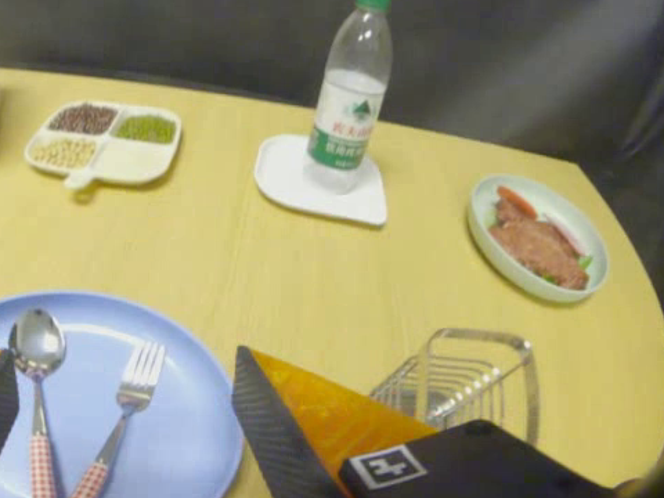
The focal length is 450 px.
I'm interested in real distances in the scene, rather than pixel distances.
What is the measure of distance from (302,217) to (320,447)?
35.8 centimetres

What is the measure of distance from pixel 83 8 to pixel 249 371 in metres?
0.708

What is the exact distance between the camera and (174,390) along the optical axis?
10.37 inches

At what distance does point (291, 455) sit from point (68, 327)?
23.5cm

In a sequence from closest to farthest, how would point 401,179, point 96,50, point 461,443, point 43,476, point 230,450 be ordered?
point 461,443, point 43,476, point 230,450, point 401,179, point 96,50

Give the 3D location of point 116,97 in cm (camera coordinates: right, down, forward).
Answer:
(-28.8, -24.2, 54.0)

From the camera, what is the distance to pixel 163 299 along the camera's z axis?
32.4 cm

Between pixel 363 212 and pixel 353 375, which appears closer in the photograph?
pixel 353 375

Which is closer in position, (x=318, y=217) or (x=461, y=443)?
(x=461, y=443)

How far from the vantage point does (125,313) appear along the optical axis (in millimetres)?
283

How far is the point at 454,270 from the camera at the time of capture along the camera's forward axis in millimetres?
443

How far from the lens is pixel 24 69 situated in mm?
600

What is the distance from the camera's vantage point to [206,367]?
27.2 centimetres

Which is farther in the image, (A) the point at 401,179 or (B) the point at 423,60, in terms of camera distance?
(B) the point at 423,60

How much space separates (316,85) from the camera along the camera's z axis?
679 millimetres

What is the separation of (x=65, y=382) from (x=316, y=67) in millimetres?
610

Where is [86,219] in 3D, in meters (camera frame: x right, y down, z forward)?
(-0.216, -0.027, 0.360)

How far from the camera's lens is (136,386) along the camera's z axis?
257 millimetres

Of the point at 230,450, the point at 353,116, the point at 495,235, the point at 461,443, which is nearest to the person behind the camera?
the point at 461,443

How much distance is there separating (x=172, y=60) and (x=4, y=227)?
456 millimetres

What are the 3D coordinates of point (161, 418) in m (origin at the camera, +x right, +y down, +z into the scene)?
(-0.092, 0.122, 0.248)

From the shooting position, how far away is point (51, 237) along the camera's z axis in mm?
331

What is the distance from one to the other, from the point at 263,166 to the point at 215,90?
0.276m
